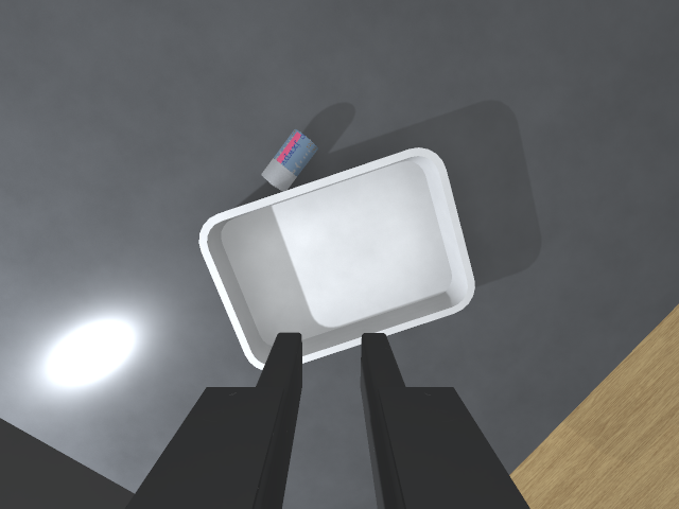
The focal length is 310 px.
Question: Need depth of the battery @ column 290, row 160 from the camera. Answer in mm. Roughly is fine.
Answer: about 264 mm

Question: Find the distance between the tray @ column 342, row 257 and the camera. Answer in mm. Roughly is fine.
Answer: about 304 mm

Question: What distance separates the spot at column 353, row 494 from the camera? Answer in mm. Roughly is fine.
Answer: about 358 mm

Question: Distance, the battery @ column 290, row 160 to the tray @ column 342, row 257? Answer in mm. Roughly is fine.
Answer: about 102 mm

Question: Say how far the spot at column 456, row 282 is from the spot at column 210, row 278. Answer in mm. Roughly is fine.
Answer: about 242 mm

